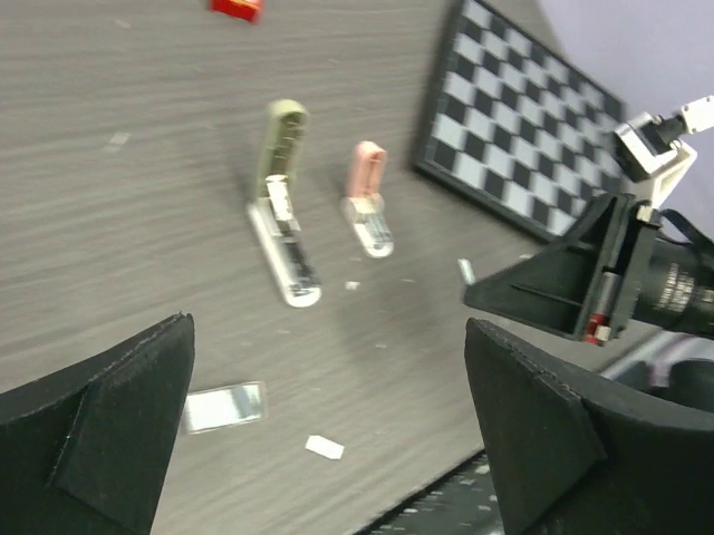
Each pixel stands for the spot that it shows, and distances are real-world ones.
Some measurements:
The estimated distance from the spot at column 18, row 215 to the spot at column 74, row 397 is 340 mm.
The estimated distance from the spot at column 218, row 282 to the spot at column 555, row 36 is 682 mm.
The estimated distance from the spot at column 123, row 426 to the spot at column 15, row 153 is 360 mm.
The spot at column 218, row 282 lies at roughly 401 mm from the camera.
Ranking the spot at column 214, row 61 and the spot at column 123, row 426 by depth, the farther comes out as the spot at column 214, row 61.
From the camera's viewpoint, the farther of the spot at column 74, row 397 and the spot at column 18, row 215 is the spot at column 18, row 215.
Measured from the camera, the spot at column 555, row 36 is 772 mm away.
